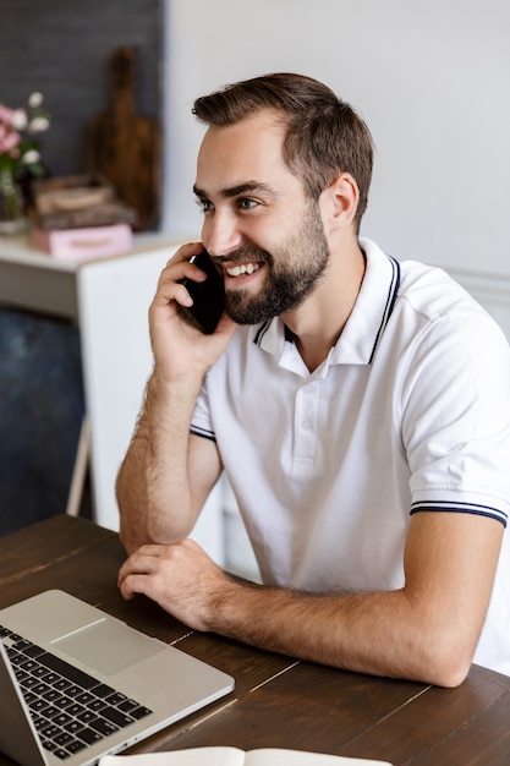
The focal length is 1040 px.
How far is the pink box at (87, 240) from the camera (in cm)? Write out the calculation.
Edge pixels: (33, 243), (132, 239)
Real size ≈ 26.2 cm
Apparent size = √((132 - 33)² + (243 - 239)²) = 99 px
Depth = focal length · real size / apparent size = 1040 · 26.2 / 99 = 275.2 cm
